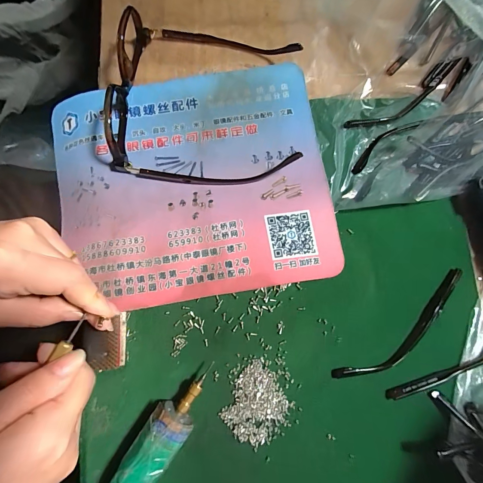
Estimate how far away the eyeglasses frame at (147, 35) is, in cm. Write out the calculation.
Opposite edges: (110, 154), (303, 154)
Actual size ≈ 16.4 cm
Size in the image = 303 - 110 = 193 px
Focal length ≈ 290 px
Distance from the camera = focal length · actual size / size in the image = 290 · 16.4 / 193 = 24.6 cm
